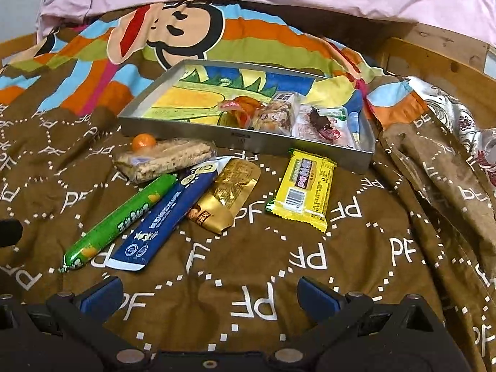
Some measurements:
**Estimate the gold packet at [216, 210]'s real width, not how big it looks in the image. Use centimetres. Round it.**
Around 4 cm

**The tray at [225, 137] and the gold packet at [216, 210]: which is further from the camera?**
The tray

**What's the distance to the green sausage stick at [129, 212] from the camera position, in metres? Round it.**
Around 0.23 m

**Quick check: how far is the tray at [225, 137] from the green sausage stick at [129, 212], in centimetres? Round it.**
Around 16 cm

